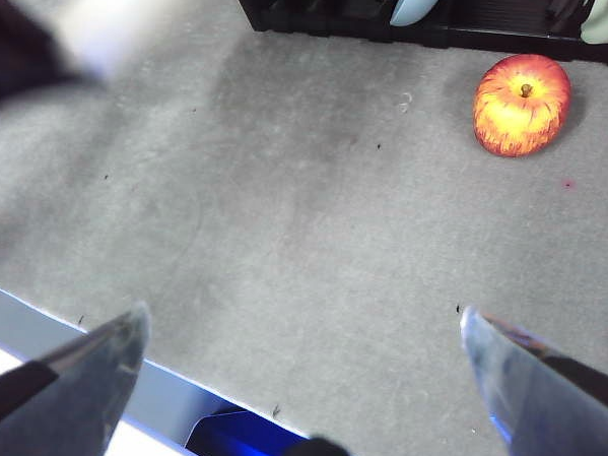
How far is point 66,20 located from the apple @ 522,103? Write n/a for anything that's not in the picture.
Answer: Straight line: 61 cm.
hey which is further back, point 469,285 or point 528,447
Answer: My answer is point 469,285.
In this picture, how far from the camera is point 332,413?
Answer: I'd say 35 cm.
